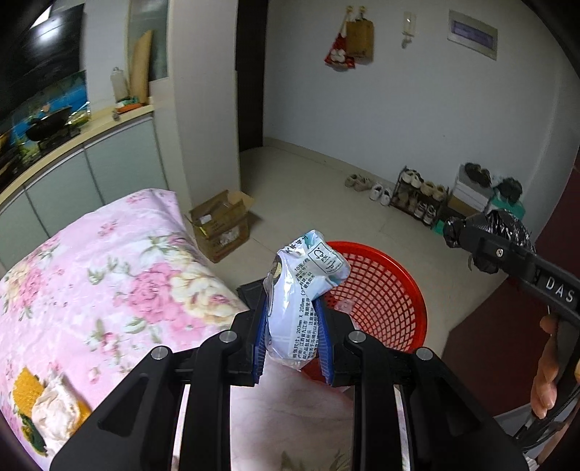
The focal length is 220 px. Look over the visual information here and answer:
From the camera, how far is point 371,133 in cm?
159.2

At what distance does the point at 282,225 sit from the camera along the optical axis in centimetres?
135.4

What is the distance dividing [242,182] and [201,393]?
5.791 ft

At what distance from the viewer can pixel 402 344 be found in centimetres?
24.9

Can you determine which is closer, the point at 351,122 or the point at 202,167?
the point at 202,167

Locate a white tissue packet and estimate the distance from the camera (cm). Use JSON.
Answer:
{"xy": [302, 290], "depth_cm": 10.2}

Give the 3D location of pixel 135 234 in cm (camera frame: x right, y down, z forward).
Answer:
(-23.7, -1.0, 28.6)

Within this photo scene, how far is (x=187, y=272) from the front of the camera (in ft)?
0.809

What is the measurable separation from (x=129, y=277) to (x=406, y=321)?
0.378 meters

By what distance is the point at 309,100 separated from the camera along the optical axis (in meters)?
1.732

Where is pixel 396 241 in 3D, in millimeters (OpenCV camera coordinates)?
(684, 1, 1315)

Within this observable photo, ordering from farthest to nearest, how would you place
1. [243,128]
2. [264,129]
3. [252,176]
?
[264,129]
[243,128]
[252,176]

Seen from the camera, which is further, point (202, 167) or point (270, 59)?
point (270, 59)

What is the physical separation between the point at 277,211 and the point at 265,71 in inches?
60.73

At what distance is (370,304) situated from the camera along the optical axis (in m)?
0.356

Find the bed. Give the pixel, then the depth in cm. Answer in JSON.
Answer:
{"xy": [108, 283], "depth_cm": 21.9}

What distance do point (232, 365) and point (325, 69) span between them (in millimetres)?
2053

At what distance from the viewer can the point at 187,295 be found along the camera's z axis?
0.738 ft

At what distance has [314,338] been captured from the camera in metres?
0.095
